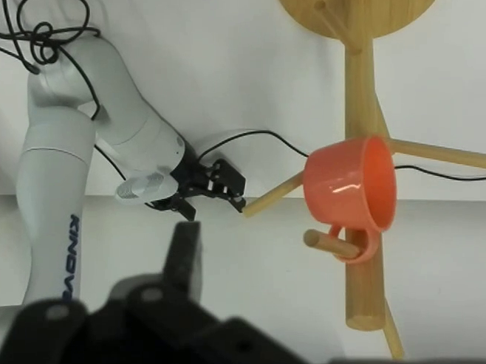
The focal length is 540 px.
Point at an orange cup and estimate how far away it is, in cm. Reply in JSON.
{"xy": [347, 169], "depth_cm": 29.5}
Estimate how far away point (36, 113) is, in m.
0.55
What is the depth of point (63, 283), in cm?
47.4
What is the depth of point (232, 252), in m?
0.80
